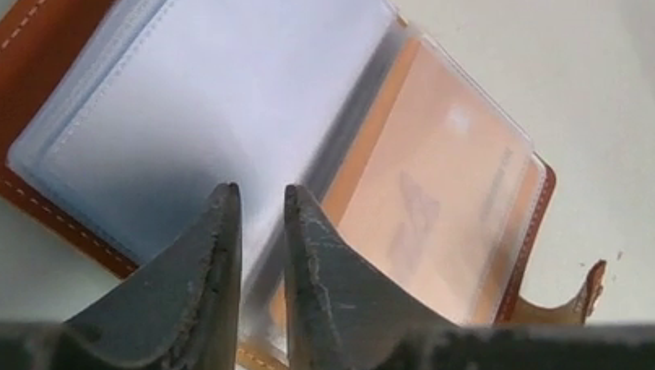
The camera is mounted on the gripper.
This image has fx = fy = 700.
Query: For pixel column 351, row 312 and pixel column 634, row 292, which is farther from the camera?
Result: pixel column 634, row 292
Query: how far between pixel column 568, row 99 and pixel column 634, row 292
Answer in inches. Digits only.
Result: 3.1
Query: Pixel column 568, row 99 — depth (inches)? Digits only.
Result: 10.1
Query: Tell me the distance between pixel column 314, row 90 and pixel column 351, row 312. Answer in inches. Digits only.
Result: 3.9
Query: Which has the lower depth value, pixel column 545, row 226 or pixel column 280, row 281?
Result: pixel column 280, row 281
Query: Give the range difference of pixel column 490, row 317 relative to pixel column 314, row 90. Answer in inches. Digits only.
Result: 1.2
